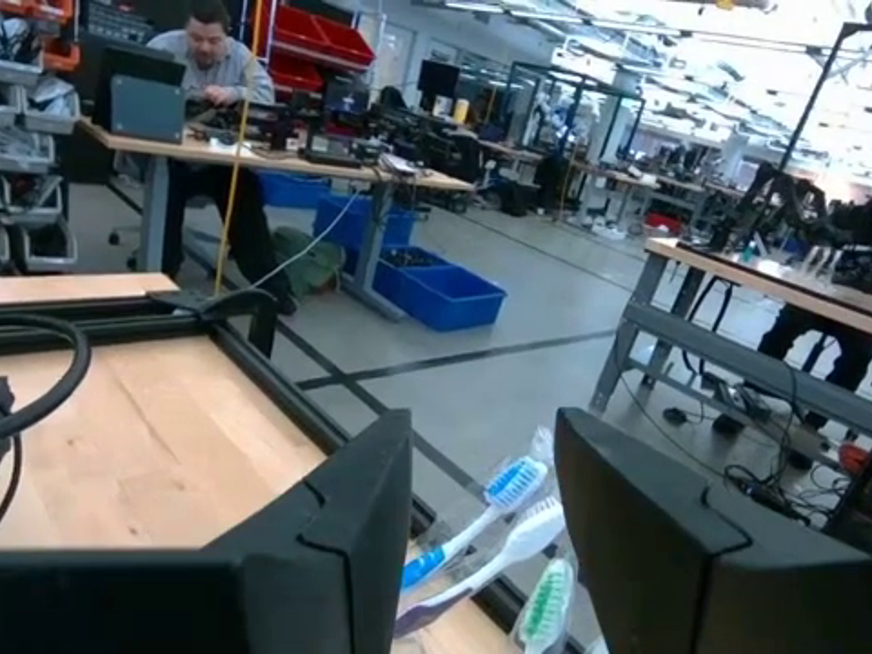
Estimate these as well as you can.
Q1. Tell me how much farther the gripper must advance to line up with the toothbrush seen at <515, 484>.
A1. 0.130m

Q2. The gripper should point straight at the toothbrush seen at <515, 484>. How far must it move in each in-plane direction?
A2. 0.030m to the right; 0.104m down

